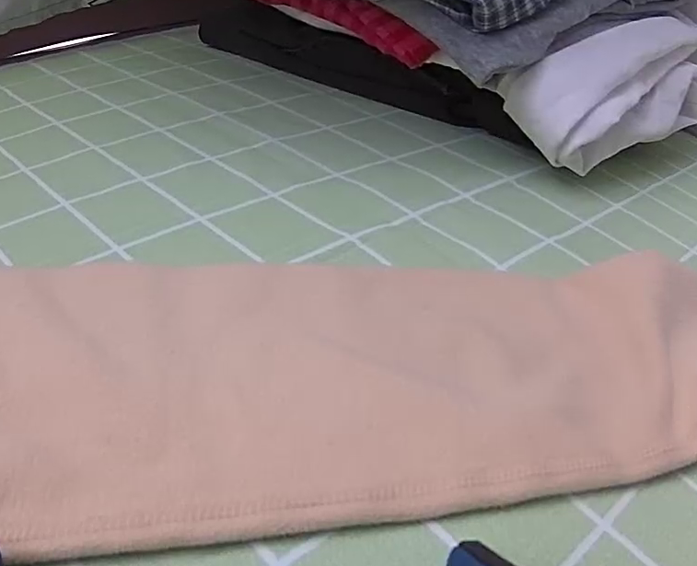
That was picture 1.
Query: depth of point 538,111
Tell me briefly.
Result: The camera depth at point 538,111 is 321 millimeters.
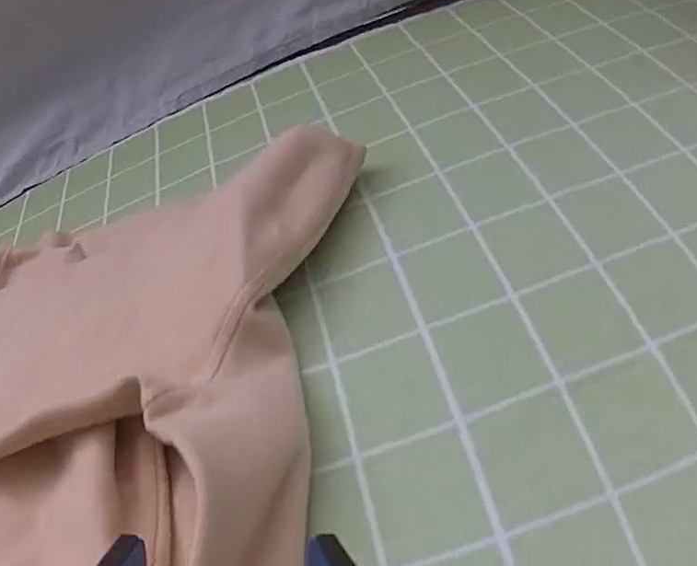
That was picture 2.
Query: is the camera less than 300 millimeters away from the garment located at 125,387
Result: yes
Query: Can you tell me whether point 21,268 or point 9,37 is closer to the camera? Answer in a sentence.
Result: Comparing point 21,268 and point 9,37, the smaller distance from the camera belongs to point 21,268.
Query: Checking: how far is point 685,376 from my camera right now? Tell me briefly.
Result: Point 685,376 is at a depth of 217 millimeters.
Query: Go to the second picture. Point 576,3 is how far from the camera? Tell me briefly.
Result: Point 576,3 appears at a camera distance of 428 millimeters.
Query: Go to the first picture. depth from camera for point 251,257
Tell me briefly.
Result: Point 251,257 lies at roughly 250 millimeters from the camera.
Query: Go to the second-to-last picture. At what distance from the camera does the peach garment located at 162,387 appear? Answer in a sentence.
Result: The range from the camera to the peach garment located at 162,387 is 184 millimeters.
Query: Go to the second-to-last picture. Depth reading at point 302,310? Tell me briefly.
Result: Point 302,310 appears at a camera distance of 224 millimeters.
